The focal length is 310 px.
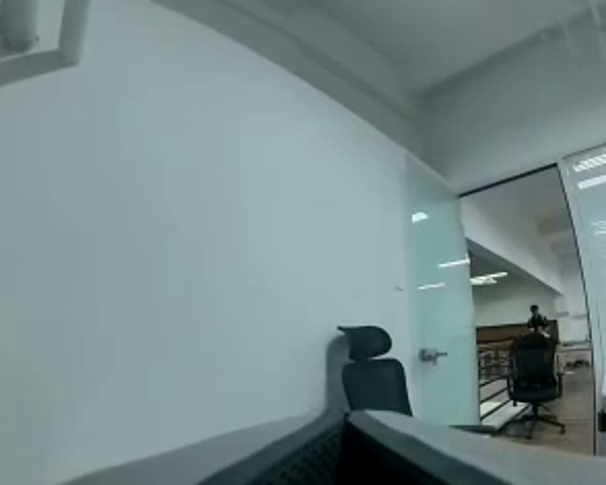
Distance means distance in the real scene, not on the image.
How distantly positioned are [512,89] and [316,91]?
1882mm

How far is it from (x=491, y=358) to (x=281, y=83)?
3.682 meters

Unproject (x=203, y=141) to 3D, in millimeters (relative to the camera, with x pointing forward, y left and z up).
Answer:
(1231, 407, 408)

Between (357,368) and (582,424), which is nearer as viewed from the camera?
(357,368)

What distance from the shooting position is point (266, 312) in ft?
4.037

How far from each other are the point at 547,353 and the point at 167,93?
4045 mm

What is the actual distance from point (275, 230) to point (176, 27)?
1.036m

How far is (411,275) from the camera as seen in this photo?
6.099 ft

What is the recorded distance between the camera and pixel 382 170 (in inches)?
78.25

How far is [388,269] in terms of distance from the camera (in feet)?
5.877

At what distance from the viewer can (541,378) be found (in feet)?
8.742

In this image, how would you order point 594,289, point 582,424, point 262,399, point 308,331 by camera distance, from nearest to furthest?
point 262,399
point 308,331
point 594,289
point 582,424

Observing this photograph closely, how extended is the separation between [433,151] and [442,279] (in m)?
1.380

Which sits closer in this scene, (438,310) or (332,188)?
(332,188)

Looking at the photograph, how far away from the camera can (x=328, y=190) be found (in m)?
1.618

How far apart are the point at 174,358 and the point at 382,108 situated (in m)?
2.468

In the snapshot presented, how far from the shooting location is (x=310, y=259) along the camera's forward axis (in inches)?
56.47

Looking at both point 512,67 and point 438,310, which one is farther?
point 512,67

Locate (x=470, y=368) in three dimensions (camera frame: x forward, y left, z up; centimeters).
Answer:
(203.6, -126.6, -95.9)

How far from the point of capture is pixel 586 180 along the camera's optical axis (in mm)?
1728

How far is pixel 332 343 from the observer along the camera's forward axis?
1396mm

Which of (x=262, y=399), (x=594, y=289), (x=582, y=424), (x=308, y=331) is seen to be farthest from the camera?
(x=582, y=424)

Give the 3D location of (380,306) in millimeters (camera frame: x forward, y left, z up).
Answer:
(1669, -428, -357)
